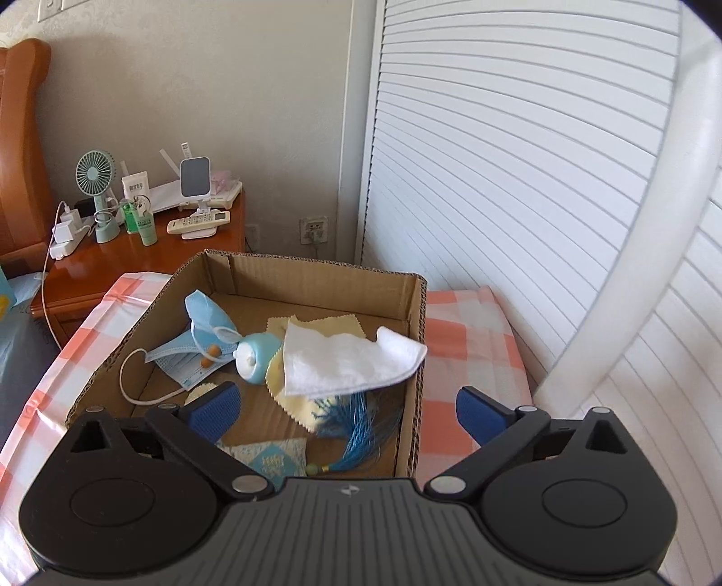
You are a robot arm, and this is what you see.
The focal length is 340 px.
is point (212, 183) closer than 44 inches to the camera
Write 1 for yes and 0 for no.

1

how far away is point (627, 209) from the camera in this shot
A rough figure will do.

8 inches

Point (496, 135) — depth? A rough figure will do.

14 inches

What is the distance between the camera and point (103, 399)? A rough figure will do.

8 inches

